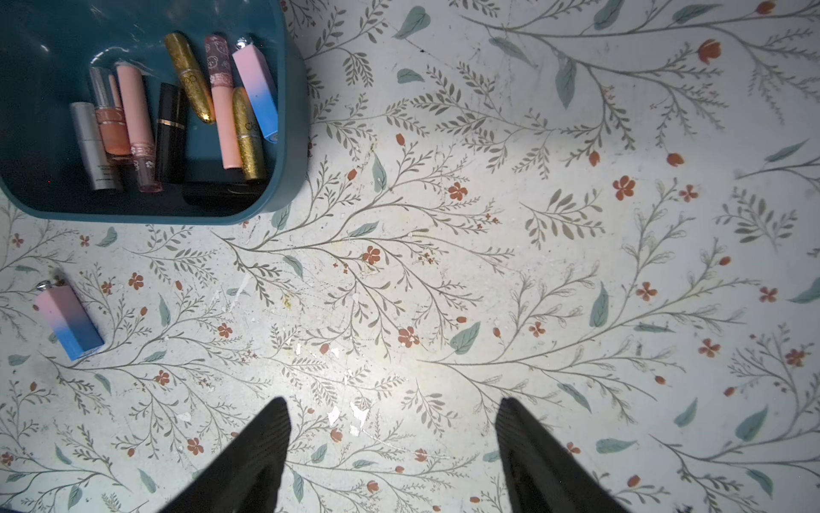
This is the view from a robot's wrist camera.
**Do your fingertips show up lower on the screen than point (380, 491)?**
No.

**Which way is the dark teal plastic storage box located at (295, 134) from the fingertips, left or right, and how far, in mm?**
I'd say 78mm to the left.

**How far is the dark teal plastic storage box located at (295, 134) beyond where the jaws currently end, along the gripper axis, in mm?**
164mm along the approach axis.

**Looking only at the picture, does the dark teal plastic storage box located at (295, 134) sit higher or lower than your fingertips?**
In the picture, the dark teal plastic storage box located at (295, 134) appears higher than the fingertips.

